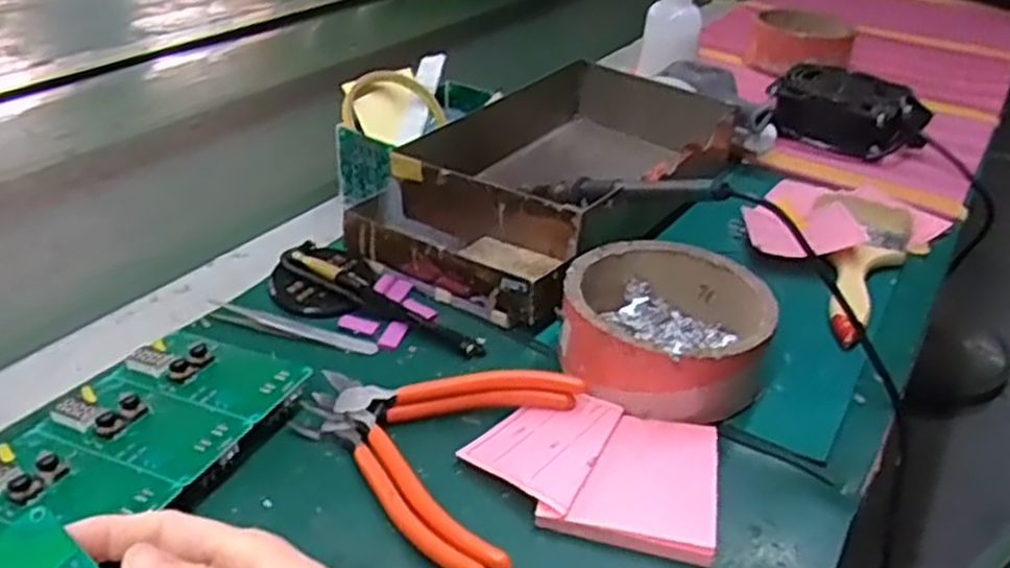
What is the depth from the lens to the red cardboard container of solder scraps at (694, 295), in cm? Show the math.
Edge pixels: (560, 330), (776, 328)
Real span across the line of sight ≈ 13.0 cm
Apparent span = √((776 − 560)² + (330 − 328)²) = 216 px
Focal length ≈ 830 px
Distance from the camera = focal length × real span / apparent span = 830 × 13.0 / 216 = 50.0 cm
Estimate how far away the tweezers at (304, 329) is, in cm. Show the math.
Edge pixels: (215, 305), (377, 345)
Real span across the line of sight ≈ 10.4 cm
Apparent span = √((377 − 215)² + (345 − 305)²) = 167 px
Distance from the camera = focal length × real span / apparent span = 830 × 10.4 / 167 = 51.7 cm
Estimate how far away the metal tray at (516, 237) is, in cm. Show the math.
Edge pixels: (345, 242), (730, 108)
Real span across the line of sight ≈ 32.4 cm
Apparent span = √((730 − 345)² + (242 − 108)²) = 408 px
Distance from the camera = focal length × real span / apparent span = 830 × 32.4 / 408 = 65.9 cm
